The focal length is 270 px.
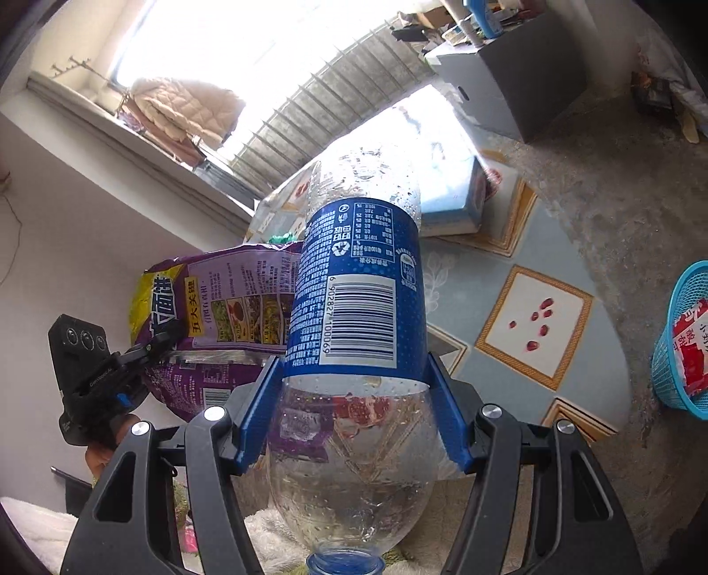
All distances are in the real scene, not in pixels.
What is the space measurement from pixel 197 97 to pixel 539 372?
2329 millimetres

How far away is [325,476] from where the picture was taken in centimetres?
8.2

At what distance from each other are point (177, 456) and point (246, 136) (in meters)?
2.645

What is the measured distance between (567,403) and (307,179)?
2.032 ft

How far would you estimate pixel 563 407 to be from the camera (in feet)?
0.368

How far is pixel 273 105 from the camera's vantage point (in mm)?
1854

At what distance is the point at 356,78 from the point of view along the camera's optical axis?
1.701 m

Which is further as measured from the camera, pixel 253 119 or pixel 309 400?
pixel 253 119

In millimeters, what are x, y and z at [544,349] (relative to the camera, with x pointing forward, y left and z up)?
(137, -122, -35)

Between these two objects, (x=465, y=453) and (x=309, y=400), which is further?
(x=309, y=400)

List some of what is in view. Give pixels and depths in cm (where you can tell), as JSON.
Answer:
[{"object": "blue mesh basket", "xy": [682, 300]}, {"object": "snack bag", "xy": [230, 300], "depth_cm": 21.0}, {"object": "clear Pepsi bottle", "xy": [359, 288]}]

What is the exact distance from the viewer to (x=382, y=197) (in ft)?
0.404

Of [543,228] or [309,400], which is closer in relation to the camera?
[309,400]

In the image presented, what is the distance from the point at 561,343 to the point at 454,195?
14.3 cm

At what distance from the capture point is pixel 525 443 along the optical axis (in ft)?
0.206

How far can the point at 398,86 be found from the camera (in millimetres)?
1745

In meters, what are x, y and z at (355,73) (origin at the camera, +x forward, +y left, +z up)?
(1.665, -0.042, 1.758)

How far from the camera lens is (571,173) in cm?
16.6
